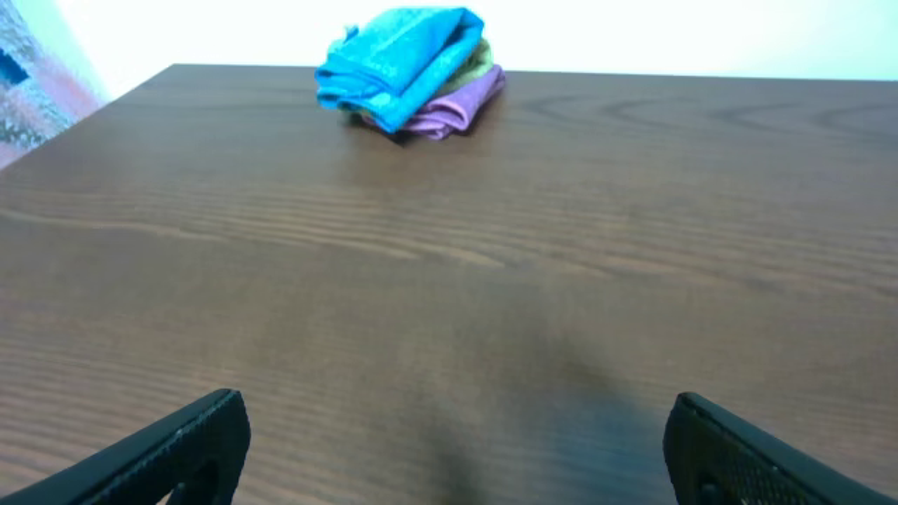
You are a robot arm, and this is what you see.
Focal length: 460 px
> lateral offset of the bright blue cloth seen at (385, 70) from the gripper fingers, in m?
Just about 0.058 m left.
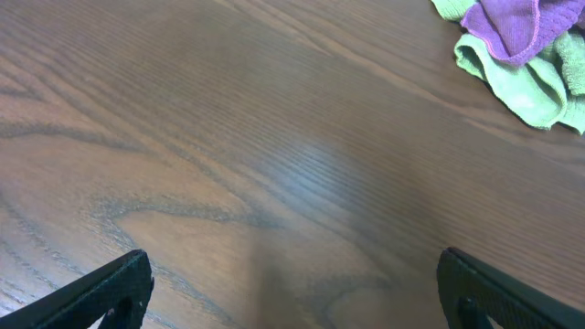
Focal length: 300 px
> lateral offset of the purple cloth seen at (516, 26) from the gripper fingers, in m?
Just about 0.225 m right.
